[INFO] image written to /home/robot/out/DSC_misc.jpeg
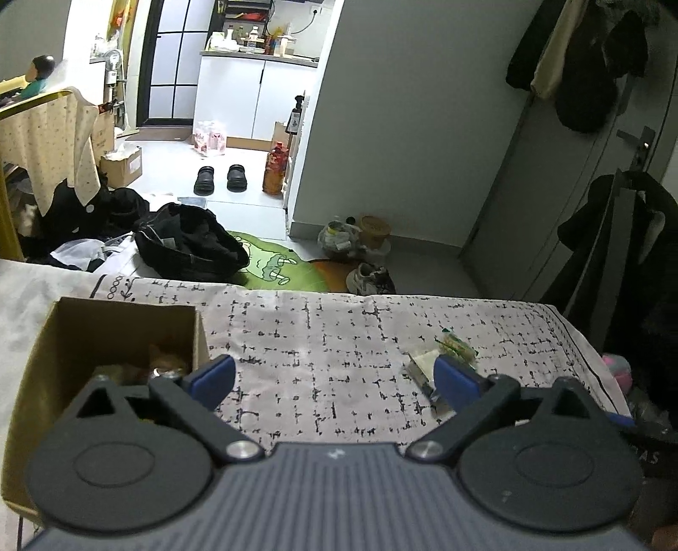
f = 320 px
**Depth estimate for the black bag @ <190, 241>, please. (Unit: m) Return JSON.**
{"answer_m": 0.9}

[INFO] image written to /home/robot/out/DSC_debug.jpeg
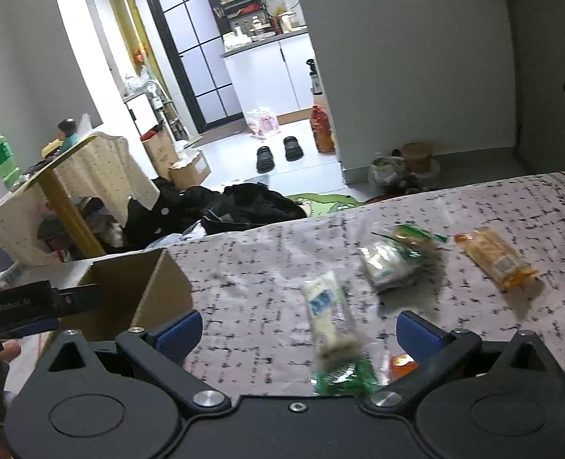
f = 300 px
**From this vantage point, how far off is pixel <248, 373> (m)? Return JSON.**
{"answer_m": 0.3}

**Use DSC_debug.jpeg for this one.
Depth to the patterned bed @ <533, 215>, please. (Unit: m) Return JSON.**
{"answer_m": 0.3}

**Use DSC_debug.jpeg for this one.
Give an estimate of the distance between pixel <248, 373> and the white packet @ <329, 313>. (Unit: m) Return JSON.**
{"answer_m": 0.1}

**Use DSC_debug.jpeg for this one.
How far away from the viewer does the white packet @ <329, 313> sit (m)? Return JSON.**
{"answer_m": 0.3}

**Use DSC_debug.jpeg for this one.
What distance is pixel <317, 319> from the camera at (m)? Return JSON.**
{"answer_m": 0.3}

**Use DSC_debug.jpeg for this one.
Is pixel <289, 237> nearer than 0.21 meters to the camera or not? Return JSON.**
{"answer": false}

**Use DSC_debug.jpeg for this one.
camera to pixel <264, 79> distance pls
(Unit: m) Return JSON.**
{"answer_m": 2.3}

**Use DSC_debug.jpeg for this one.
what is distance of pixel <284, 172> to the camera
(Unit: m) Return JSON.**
{"answer_m": 1.7}

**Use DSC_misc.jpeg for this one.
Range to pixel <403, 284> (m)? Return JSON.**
{"answer_m": 1.3}

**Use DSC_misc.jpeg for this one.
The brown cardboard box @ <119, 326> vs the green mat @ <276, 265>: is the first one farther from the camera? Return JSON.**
{"answer": false}

